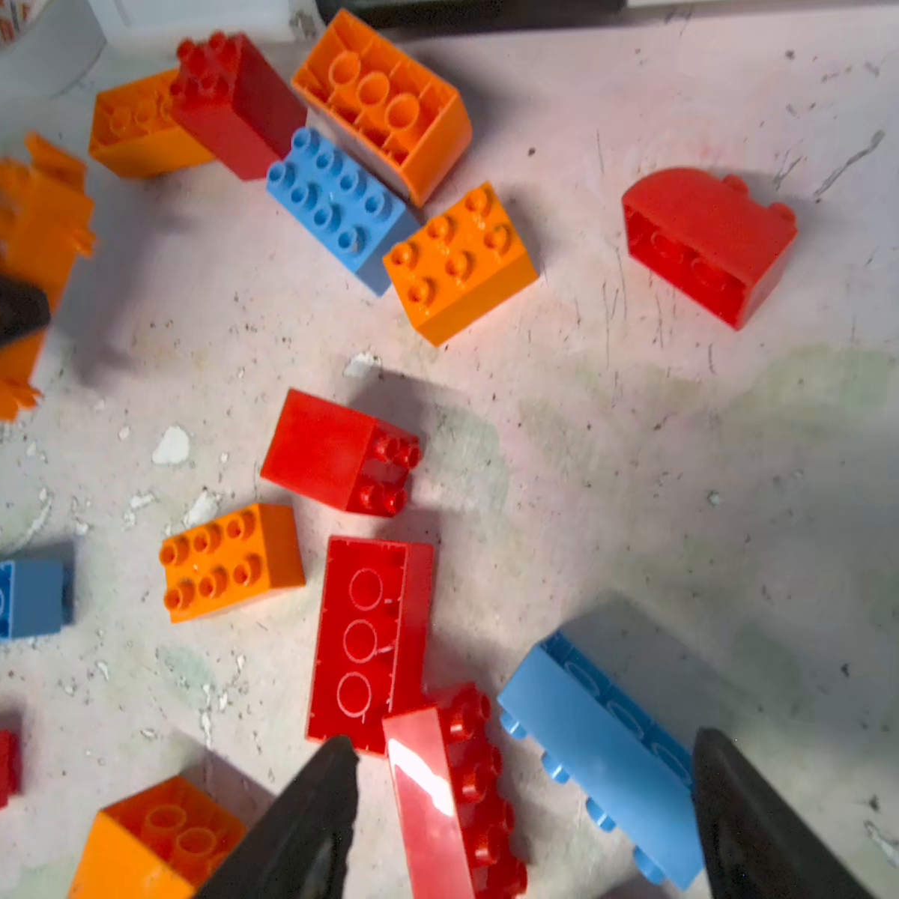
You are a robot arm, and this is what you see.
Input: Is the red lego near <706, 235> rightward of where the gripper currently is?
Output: Yes
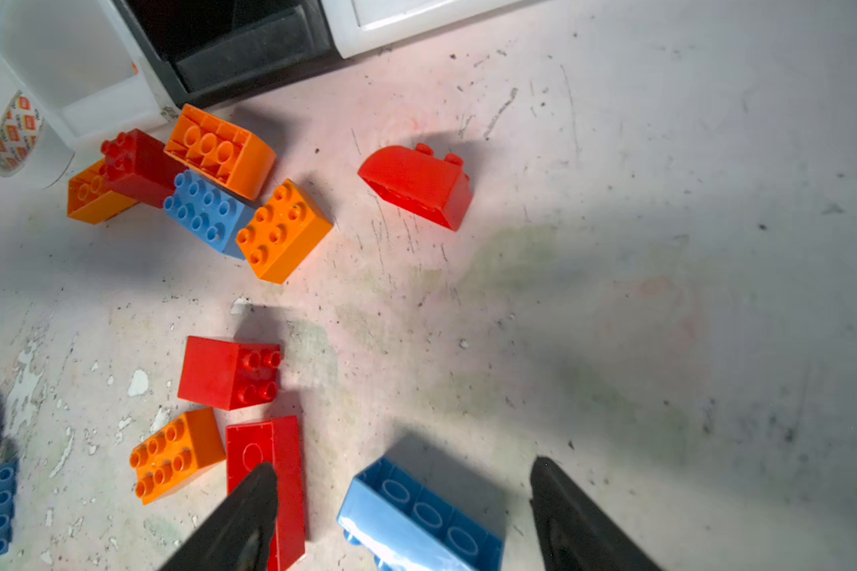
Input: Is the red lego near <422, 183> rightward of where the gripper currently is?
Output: Yes
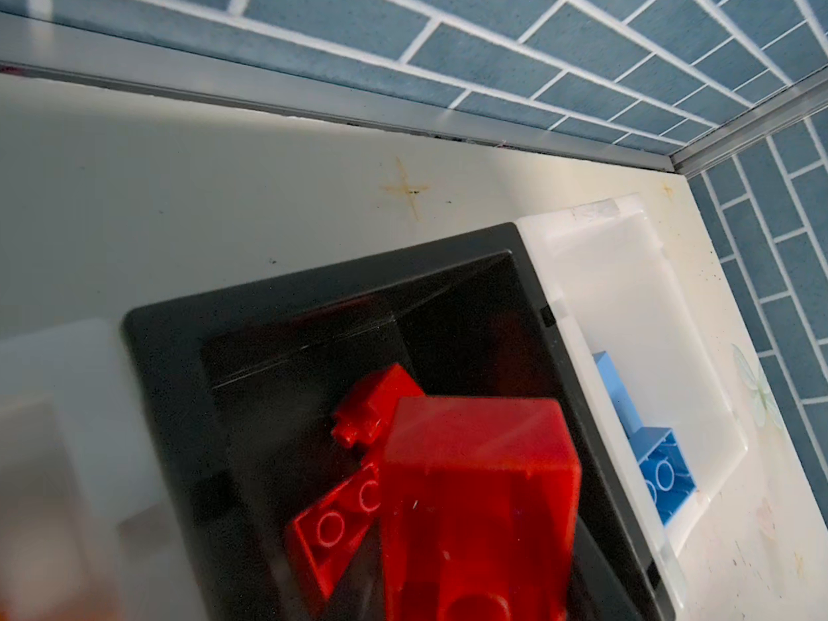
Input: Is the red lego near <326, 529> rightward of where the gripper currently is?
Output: No
